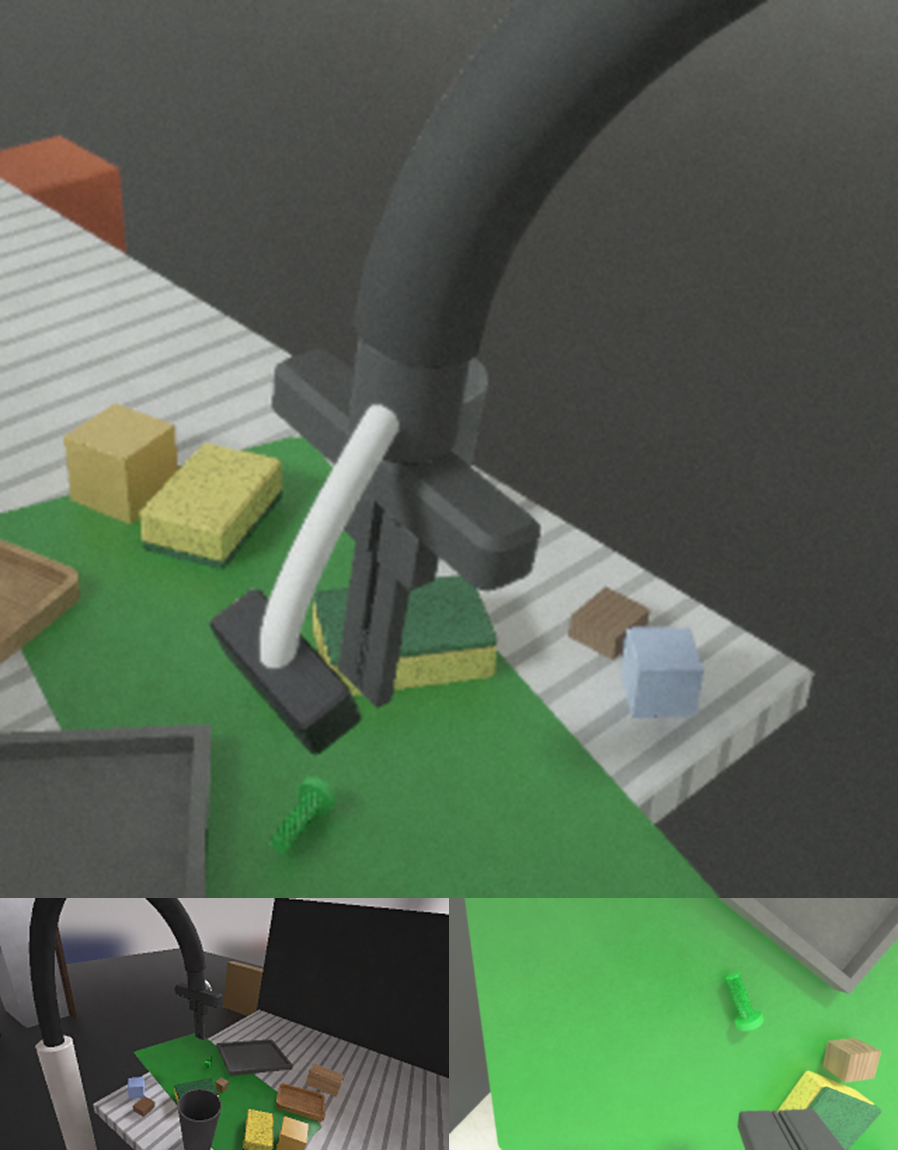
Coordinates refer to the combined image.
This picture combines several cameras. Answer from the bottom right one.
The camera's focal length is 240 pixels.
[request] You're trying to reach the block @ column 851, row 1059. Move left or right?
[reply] Right, judging by the image.
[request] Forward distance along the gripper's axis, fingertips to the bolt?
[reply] Approximately 8.1 centimetres.
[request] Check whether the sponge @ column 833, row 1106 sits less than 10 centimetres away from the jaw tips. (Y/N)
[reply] N
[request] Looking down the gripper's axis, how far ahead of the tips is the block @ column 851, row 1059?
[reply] Looks like 7.6 centimetres.
